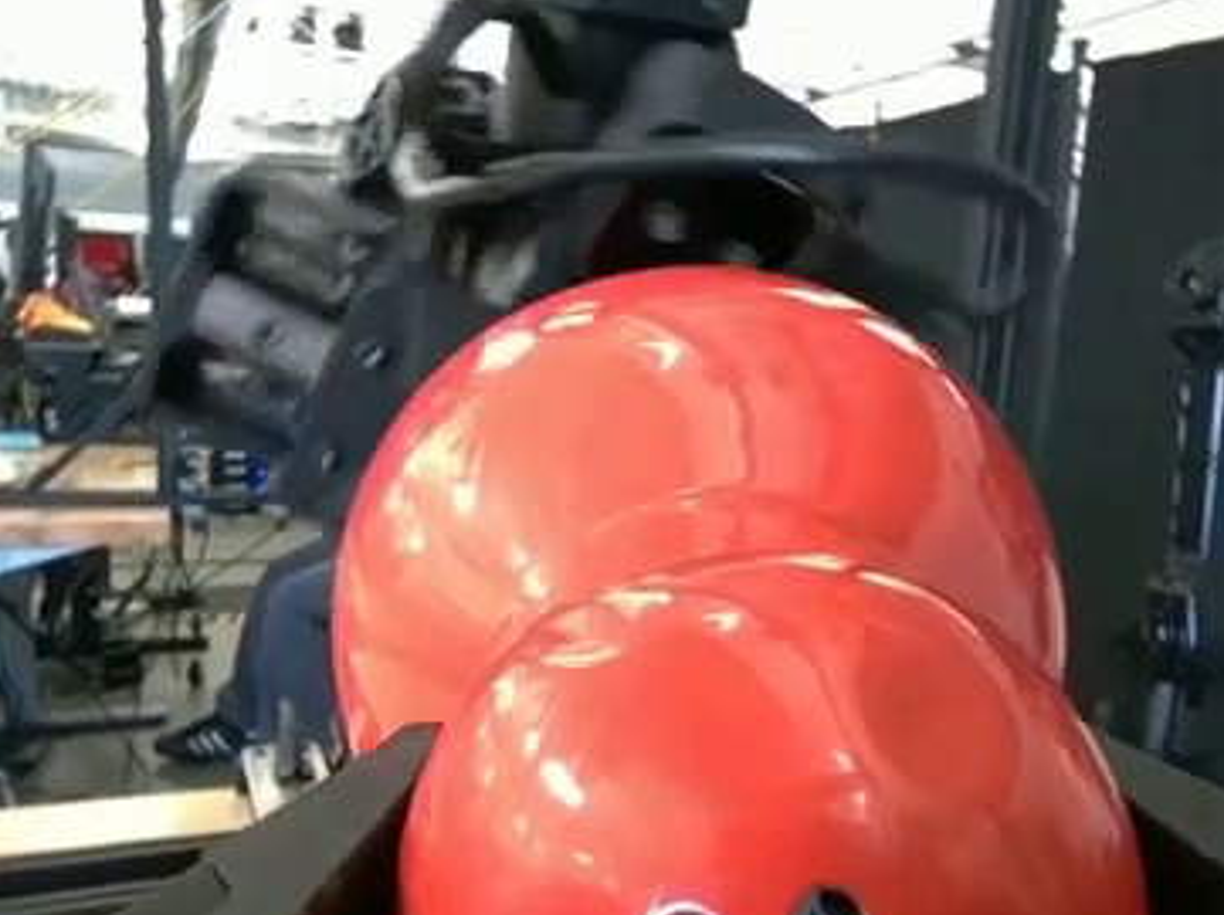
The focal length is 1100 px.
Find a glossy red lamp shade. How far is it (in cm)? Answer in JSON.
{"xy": [771, 882], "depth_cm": 6.6}
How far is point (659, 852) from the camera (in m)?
0.067
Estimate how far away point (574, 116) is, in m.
0.243
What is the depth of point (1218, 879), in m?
0.074
